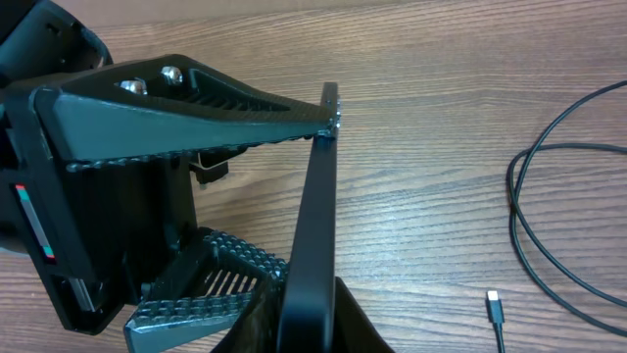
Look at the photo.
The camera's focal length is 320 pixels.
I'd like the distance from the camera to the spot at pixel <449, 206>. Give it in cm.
about 33.4 cm
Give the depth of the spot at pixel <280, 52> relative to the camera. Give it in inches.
about 17.3 in
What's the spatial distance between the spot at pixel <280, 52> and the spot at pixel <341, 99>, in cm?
about 11.3 cm
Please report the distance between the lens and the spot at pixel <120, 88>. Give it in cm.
about 8.8 cm
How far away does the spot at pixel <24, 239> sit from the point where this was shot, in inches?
about 4.3 in
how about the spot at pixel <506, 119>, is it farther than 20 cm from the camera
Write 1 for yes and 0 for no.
1
